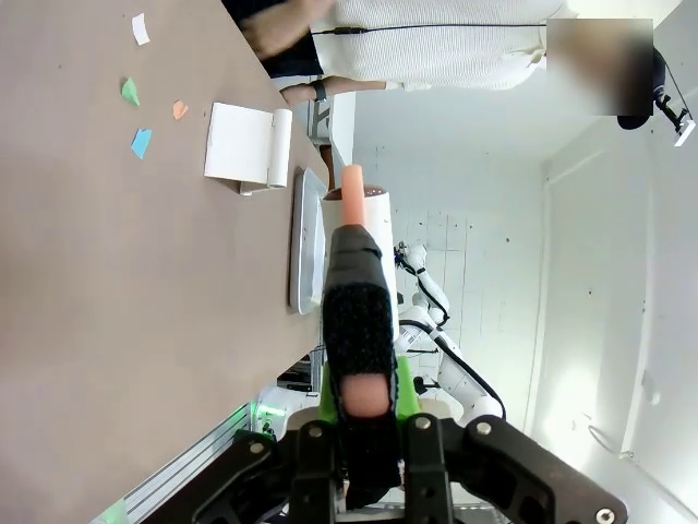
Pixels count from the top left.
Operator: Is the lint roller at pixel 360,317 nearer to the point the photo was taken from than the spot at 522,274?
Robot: Yep.
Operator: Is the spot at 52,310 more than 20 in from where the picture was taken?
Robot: Nope.
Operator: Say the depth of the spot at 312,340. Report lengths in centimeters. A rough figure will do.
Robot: 124
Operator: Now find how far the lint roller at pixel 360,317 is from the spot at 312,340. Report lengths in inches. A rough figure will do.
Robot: 46
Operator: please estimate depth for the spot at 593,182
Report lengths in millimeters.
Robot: 2977
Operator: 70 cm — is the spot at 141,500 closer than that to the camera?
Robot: Yep.
